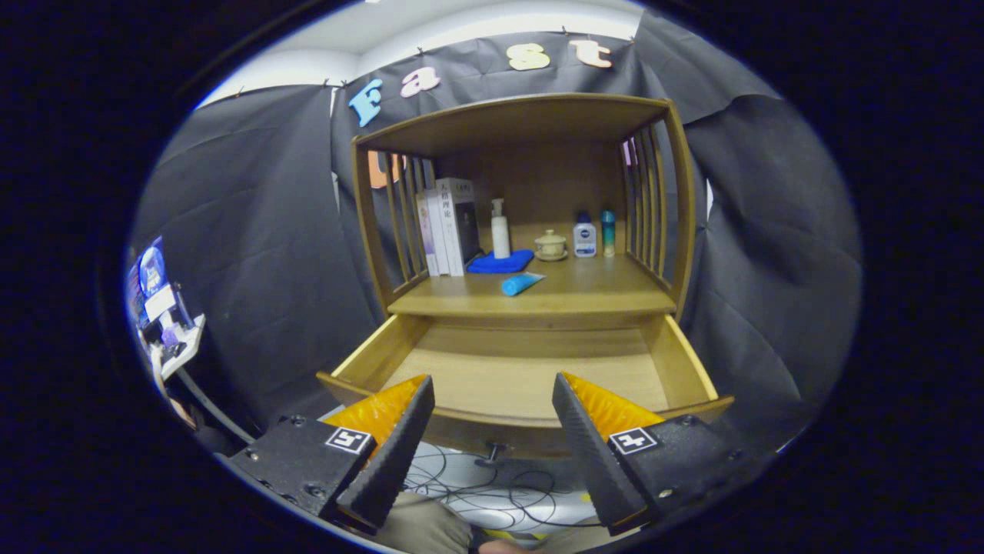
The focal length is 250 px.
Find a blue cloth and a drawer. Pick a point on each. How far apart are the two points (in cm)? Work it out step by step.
Blue cloth: pixel (483, 264), depth ≈ 61.9 cm
Drawer: pixel (493, 364), depth ≈ 43.3 cm
Gap across the image ≈ 22.5 cm
Depth gap = 61.9 - 43.3 = 18.6 cm
Straight-line distance = √(gap across the image² + depth gap²) = √(22.5² + 18.6²) = 29.2 cm
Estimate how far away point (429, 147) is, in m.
0.516
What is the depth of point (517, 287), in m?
0.451
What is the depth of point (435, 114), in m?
0.325
